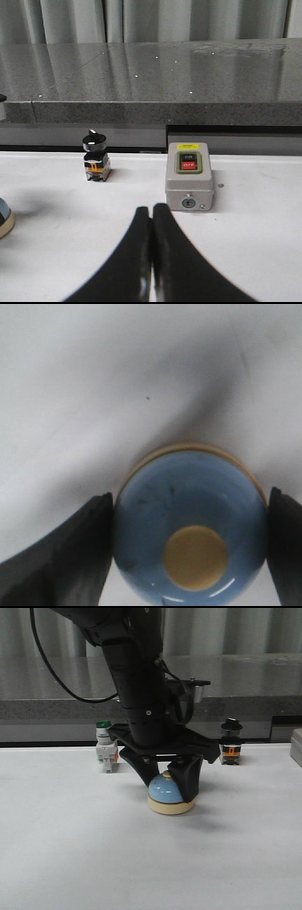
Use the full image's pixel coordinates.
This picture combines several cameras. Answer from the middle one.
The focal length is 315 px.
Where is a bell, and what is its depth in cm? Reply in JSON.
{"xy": [190, 532], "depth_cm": 9.7}
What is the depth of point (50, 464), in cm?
13.3
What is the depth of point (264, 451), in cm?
14.0
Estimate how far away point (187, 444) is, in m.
0.133
